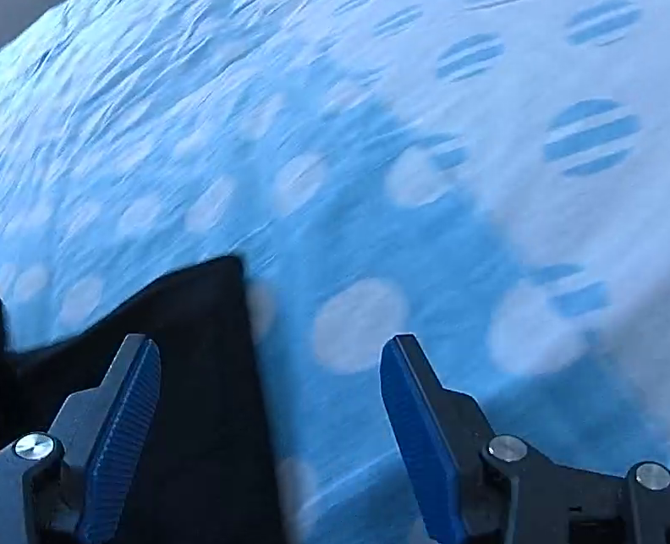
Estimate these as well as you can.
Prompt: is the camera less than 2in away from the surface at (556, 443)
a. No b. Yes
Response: a

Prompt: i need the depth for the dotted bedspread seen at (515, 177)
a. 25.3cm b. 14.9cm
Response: b

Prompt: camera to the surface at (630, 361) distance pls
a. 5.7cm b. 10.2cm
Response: b

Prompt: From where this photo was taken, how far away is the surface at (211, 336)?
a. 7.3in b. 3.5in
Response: a

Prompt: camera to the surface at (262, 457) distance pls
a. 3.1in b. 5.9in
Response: b

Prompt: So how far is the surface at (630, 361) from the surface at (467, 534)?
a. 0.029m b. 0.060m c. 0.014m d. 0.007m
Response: b

